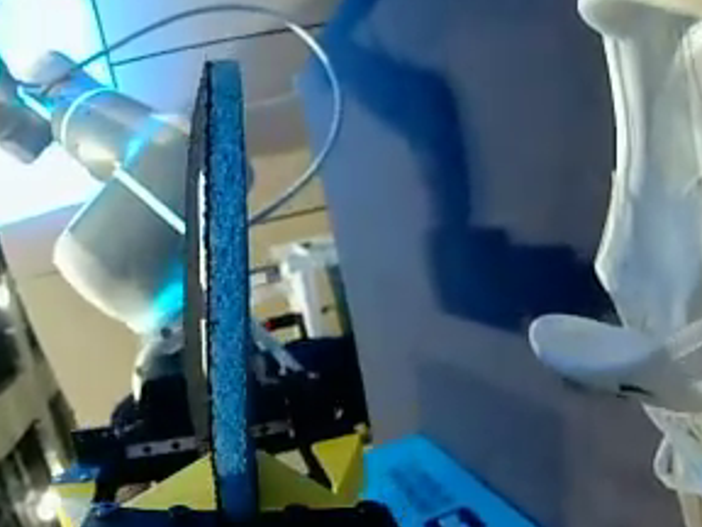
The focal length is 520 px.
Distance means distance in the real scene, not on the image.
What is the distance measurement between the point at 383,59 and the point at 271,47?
1.64 metres

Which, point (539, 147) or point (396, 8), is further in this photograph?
point (396, 8)

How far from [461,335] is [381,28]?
14.51 inches

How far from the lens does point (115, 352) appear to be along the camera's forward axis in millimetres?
2185

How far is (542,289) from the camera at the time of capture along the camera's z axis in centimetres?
41.6

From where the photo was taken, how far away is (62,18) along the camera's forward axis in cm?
127.9

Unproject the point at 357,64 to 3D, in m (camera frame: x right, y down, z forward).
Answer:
(0.016, -0.275, 0.683)

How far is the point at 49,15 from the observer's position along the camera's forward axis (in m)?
1.25

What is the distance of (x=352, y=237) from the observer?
0.93m

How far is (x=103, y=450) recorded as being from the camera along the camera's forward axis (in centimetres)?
22.5

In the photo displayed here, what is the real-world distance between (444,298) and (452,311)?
1.9 cm

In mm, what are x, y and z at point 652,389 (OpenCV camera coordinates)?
(90, 35, 129)

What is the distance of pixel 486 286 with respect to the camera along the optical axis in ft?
1.67

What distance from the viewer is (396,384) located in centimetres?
86.2

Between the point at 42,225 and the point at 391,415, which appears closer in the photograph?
the point at 391,415

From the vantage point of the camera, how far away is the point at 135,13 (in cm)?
184.8

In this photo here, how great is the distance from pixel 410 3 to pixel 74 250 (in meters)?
0.41

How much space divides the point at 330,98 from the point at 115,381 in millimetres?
1953

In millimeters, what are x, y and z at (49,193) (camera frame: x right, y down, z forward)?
(-1078, -256, 1625)

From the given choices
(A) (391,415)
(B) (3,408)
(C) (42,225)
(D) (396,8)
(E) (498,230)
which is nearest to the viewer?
(E) (498,230)

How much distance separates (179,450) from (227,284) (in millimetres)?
184

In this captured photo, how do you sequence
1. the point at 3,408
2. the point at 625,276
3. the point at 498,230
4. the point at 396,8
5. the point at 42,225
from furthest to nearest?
the point at 3,408, the point at 42,225, the point at 396,8, the point at 498,230, the point at 625,276
